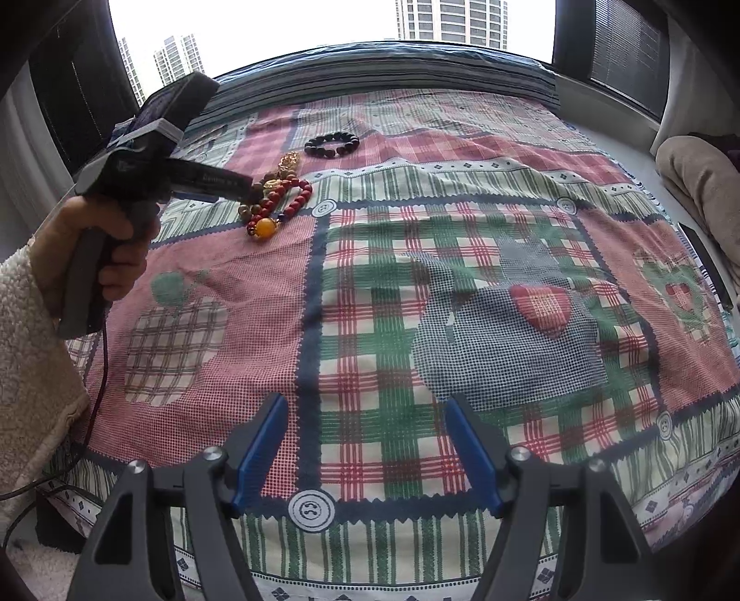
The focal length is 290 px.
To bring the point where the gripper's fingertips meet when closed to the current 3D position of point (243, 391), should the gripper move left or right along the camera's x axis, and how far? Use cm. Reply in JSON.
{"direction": "left", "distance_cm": 7.4}

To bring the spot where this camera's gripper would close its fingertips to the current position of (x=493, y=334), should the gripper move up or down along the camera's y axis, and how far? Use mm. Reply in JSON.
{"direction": "up", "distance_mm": 27}

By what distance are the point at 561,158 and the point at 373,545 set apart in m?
0.477

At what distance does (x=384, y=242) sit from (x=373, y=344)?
0.283 feet

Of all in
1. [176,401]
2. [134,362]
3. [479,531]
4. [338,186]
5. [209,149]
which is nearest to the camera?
[479,531]

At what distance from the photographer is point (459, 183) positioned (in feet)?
0.804

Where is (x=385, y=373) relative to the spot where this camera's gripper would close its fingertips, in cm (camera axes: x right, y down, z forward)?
(1.0, -0.7, 2.6)

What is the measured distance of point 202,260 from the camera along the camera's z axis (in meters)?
0.230

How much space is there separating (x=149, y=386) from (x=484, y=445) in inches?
8.49

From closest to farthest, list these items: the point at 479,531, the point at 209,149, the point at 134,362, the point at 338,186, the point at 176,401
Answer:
1. the point at 479,531
2. the point at 176,401
3. the point at 134,362
4. the point at 338,186
5. the point at 209,149

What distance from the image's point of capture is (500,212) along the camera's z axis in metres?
0.221

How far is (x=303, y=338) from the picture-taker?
17.4cm

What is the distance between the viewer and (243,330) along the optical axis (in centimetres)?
18.0

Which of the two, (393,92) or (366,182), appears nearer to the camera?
(366,182)

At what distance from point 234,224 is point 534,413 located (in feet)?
0.974

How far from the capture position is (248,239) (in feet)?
0.778

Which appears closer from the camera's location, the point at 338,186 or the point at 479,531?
the point at 479,531

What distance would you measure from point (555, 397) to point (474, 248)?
12.5cm

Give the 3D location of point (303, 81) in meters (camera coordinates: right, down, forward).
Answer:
(-0.133, -0.509, 0.436)

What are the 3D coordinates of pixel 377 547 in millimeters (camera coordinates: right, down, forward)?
(6, 110, 105)

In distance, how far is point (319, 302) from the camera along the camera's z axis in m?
0.186

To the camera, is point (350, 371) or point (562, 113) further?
point (562, 113)

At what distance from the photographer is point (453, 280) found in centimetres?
18.1

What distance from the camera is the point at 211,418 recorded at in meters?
0.145

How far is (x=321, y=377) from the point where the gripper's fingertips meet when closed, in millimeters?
38

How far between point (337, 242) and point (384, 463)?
15.9cm

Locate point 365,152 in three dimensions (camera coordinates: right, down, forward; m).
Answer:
(0.000, -0.203, 0.303)
